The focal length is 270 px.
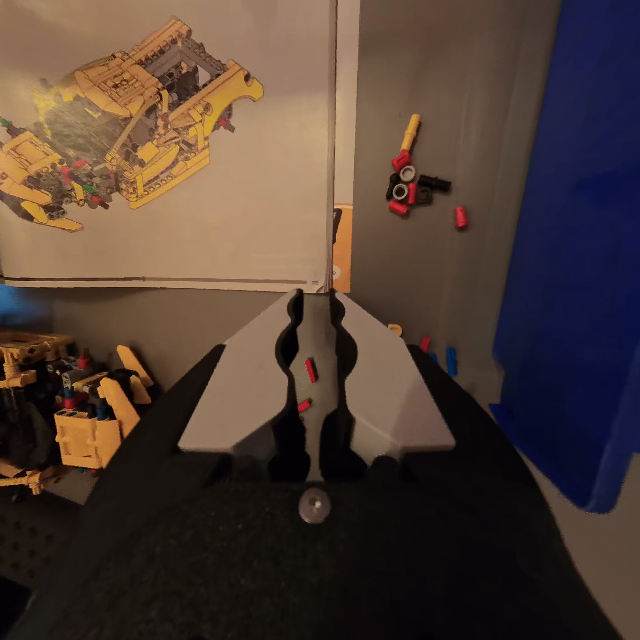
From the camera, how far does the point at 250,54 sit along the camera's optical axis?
14.8cm

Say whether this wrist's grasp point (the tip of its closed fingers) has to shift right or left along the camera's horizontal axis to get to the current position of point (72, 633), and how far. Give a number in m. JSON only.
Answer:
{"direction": "left", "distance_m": 0.033}

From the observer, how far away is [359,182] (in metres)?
0.149

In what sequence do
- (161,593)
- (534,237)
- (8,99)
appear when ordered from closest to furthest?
(161,593)
(534,237)
(8,99)

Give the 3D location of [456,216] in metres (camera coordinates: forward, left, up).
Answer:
(0.138, -0.070, 0.053)

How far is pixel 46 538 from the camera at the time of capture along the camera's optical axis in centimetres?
26.2

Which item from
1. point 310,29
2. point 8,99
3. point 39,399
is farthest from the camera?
point 39,399

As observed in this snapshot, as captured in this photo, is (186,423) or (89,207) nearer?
(186,423)

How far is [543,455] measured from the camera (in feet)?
0.266

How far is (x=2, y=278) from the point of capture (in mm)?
189

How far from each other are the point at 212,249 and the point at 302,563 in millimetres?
174

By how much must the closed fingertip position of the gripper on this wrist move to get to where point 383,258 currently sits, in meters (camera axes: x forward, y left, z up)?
(0.002, -0.038, 0.020)

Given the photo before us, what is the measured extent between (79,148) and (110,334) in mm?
130

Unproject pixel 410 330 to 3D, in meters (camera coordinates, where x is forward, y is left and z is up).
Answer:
(0.159, -0.053, -0.006)

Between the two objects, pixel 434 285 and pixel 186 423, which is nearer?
pixel 186 423

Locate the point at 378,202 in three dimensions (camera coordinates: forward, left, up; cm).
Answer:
(14.9, -3.3, 6.5)

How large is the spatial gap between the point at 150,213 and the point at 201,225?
3.8 cm

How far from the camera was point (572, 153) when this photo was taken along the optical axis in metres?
0.089

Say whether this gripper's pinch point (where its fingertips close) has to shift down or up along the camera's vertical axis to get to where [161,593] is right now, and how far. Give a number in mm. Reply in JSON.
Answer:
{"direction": "down", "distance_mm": 56}

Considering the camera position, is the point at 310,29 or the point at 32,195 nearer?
the point at 310,29

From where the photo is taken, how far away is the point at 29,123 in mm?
164

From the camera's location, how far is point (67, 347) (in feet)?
0.757

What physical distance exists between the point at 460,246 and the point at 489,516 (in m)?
0.127

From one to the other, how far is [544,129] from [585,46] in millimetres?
29

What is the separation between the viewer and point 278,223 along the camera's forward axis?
16.4 cm

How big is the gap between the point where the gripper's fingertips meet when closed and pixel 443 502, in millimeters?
116

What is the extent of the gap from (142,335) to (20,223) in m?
0.100
